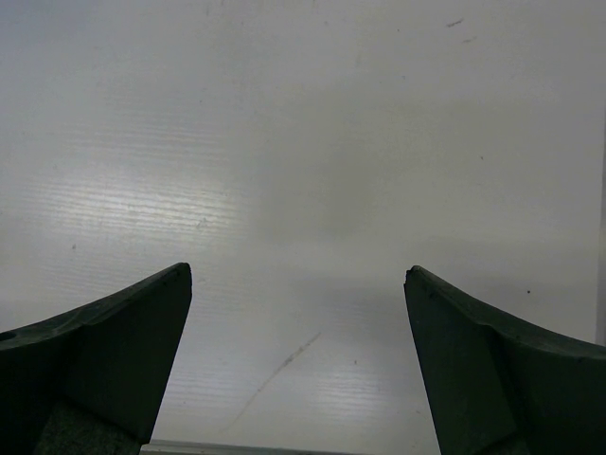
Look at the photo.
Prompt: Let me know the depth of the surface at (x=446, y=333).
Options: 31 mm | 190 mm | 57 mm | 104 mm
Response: 104 mm

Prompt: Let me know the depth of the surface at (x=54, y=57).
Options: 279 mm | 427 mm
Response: 279 mm

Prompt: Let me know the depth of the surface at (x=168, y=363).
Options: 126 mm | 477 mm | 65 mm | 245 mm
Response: 126 mm

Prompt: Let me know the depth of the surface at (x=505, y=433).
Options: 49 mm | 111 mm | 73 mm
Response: 73 mm

